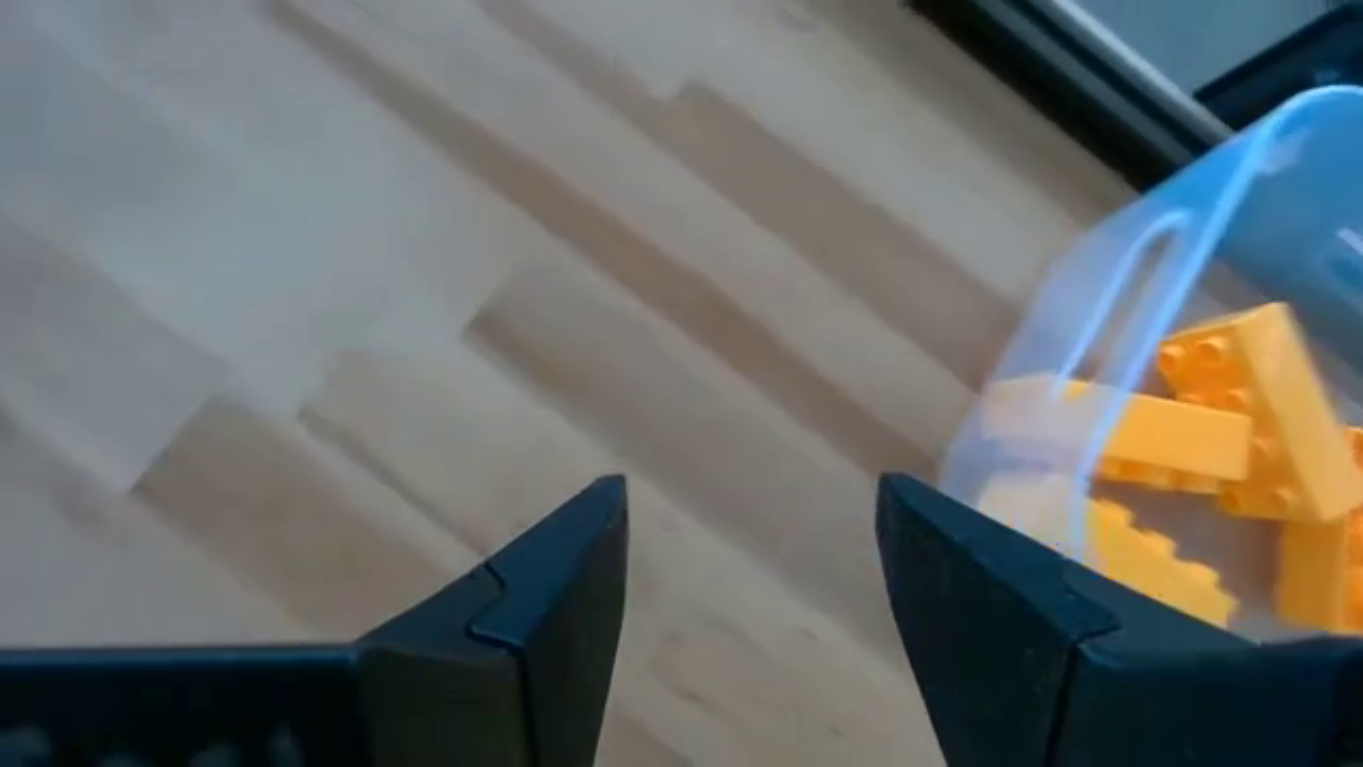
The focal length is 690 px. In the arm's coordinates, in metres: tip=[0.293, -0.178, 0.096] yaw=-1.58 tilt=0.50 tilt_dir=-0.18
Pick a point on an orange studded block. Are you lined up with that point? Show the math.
Orange studded block: pixel (1134, 557)
Where the gripper would land: (696, 492)
Gap right in the picture ≈ 0.122 m
Gap up in the picture ≈ -0.018 m
Picture right, in the arm's axes = (cos(yaw), sin(yaw)) = (cos(-1.58), sin(-1.58)) = (-0.009, -1.000)
Picture up, in the arm's axes = (-sin(yaw), cos(yaw)) = (1.000, -0.009)
Move = gap right * picture right + gap up * picture up = 0.122 * (-0.009, -1.000) + (-0.018) * (1.000, -0.009) = (-0.019, -0.122) m
Goal = tip + move = (0.293, -0.178) + (-0.019, -0.122) = (0.274, -0.300) m
Distance to move = sqrt((-0.019)^2 + (-0.122)^2) = 0.123 m
Lined up (within 0.02 m)? 0.123 >= 0.02, so no
